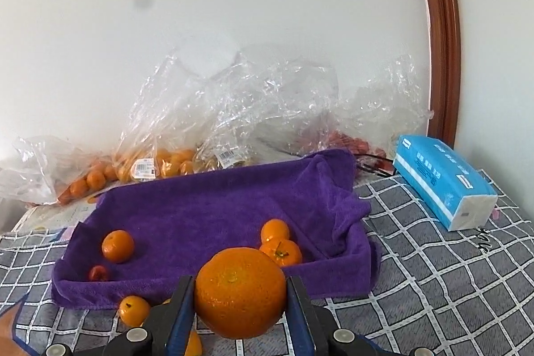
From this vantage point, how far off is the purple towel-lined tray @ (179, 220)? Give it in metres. Estimated at 0.369 metres.
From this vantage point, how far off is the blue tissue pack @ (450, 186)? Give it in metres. Estimated at 0.254 metres.
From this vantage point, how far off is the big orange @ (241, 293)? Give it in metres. Estimated at 0.102 metres.
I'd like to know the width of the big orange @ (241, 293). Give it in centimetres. I'd estimate 3.7 centimetres.
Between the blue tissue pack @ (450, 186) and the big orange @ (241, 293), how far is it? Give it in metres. Around 0.294 metres, point to point.
